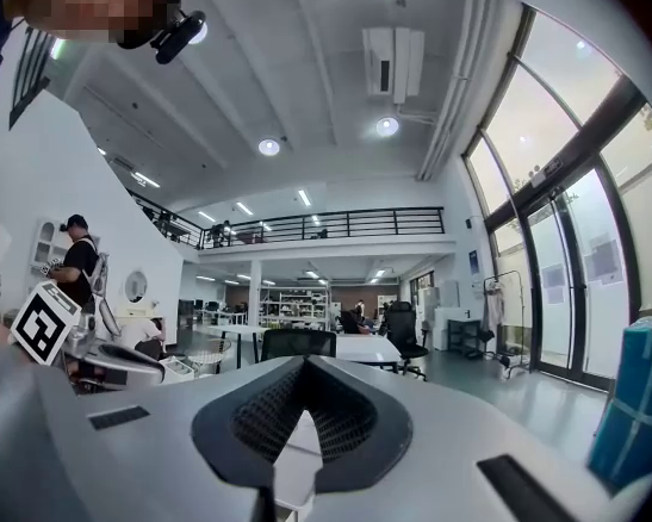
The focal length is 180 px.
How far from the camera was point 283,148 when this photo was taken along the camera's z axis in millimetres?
5112

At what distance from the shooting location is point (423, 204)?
4.61 metres

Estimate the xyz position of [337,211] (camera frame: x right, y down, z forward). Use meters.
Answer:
(0.349, -1.409, 5.021)

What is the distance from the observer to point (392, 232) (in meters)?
4.64

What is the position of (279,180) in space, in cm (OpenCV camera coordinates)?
(-144.1, -258.1, 530.9)

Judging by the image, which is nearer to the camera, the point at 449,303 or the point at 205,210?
the point at 449,303

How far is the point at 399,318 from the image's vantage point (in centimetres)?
271.9

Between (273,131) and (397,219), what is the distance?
172.21 inches

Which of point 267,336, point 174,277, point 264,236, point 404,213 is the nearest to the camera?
point 267,336

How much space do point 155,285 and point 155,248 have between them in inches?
28.77

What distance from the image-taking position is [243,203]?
6.75m

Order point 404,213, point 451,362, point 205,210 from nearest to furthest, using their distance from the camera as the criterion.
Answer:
point 451,362, point 404,213, point 205,210

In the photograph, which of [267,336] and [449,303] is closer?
[267,336]

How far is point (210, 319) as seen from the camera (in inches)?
249.14

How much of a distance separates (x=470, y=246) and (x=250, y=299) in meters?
5.41

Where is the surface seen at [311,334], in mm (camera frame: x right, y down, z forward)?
(-86, 469, 1085)

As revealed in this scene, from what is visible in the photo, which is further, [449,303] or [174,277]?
[449,303]

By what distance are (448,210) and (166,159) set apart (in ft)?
29.61

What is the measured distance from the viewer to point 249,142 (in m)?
4.64

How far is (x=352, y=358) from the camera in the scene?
1.26 meters

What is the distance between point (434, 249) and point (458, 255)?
59.3 cm

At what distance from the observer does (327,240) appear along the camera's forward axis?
14.809ft

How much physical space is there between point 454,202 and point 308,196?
4.81 metres
